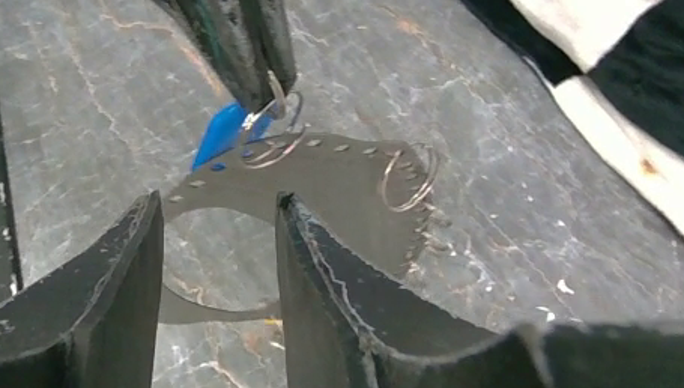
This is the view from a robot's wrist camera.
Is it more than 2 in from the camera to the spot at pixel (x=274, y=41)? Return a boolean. true
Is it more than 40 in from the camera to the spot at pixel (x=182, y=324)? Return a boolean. false
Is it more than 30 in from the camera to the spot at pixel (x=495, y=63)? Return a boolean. false
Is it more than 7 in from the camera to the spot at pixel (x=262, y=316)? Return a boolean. true
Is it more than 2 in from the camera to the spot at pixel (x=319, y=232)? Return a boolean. true
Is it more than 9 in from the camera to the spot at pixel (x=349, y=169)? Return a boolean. true
